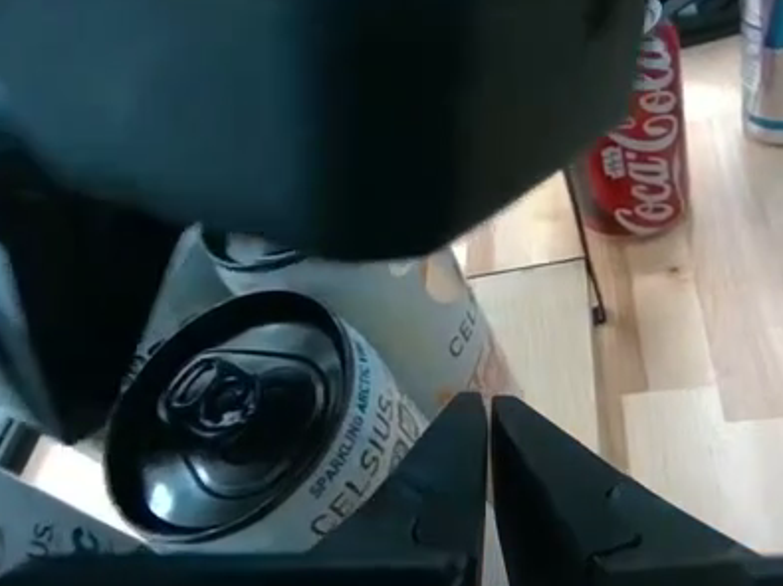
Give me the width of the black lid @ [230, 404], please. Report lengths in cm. 5.2cm wide.
